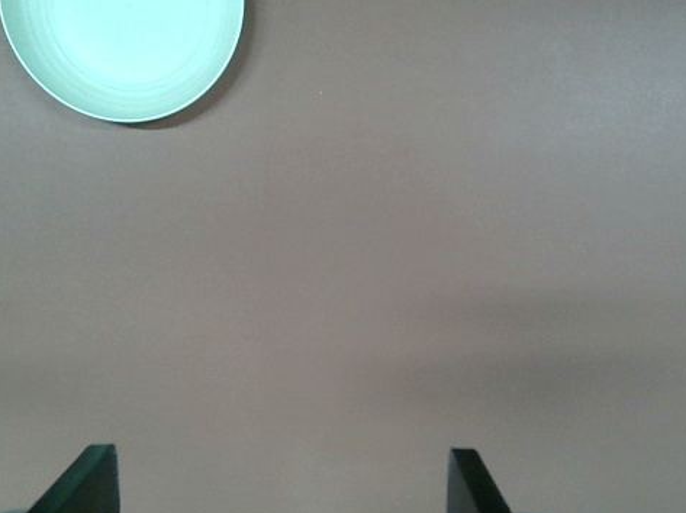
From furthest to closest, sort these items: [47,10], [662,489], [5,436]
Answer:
[662,489] → [5,436] → [47,10]

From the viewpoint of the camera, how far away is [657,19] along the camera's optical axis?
0.571 m

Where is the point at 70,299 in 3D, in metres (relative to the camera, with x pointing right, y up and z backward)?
(-0.285, -0.045, -0.576)

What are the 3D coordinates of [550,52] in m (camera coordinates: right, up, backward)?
(0.209, 0.206, -0.569)

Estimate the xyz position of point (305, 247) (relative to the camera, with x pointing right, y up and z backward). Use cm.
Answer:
(-4.0, 1.0, -58.5)

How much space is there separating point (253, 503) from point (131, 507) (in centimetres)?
13.6

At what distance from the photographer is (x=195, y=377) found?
0.600 meters

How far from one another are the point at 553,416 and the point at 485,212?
0.245 meters

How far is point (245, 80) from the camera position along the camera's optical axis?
0.553 m

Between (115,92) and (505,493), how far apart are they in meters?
0.602

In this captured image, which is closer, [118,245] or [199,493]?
[118,245]

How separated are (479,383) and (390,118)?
0.991 ft

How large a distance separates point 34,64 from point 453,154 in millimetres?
418

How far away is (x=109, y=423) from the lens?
1.974ft

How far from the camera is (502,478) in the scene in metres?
0.641

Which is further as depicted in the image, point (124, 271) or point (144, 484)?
point (144, 484)

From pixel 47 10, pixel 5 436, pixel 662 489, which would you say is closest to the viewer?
pixel 47 10

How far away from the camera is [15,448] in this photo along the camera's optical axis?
59.9 cm

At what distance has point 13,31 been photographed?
51.2 centimetres

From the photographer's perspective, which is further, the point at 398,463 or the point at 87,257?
the point at 398,463

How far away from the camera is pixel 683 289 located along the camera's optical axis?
61.8 centimetres

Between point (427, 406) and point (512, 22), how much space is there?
411 mm

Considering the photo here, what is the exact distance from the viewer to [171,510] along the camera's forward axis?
62.3 centimetres
